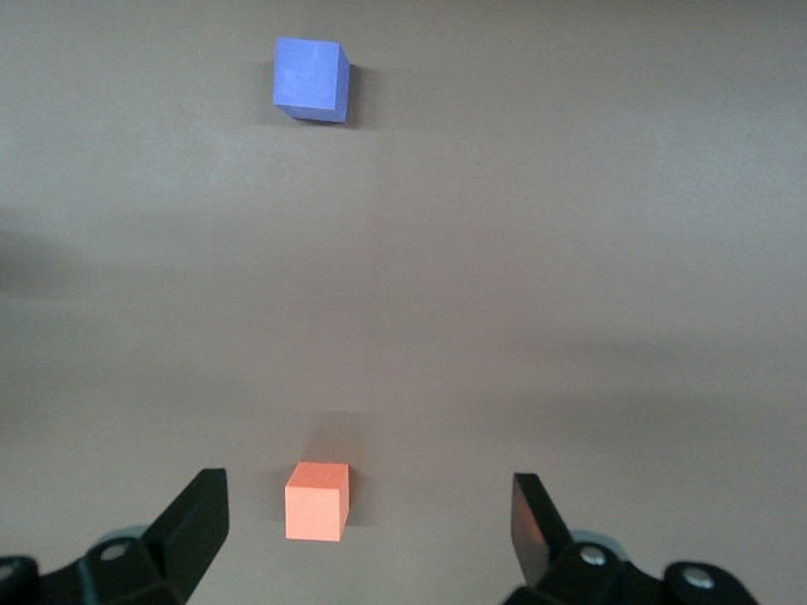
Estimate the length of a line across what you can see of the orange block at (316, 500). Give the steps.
True size ≈ 8.3 cm
Opposite edges: (315, 540), (318, 463)
Size in the image = sqrt((318 - 315)^2 + (540 - 463)^2) = 77 px
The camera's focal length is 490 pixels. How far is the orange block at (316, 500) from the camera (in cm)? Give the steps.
Distance from the camera = focal length * true size / size in the image = 490 * 8.3 / 77 = 52.8 cm
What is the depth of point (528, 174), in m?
0.52
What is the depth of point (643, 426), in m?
0.56
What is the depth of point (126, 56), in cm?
51.5
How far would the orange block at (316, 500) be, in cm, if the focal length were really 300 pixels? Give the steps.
Distance from the camera = focal length * true size / size in the image = 300 * 8.3 / 77 = 32.3 cm
